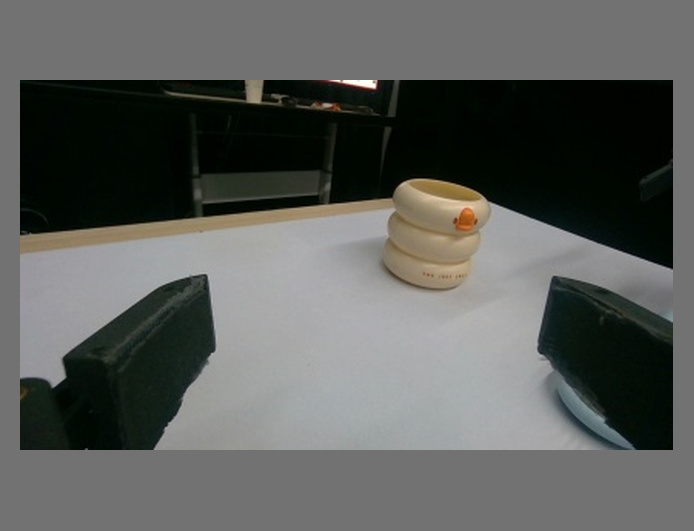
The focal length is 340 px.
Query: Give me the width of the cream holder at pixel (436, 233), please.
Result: about 3.8 in
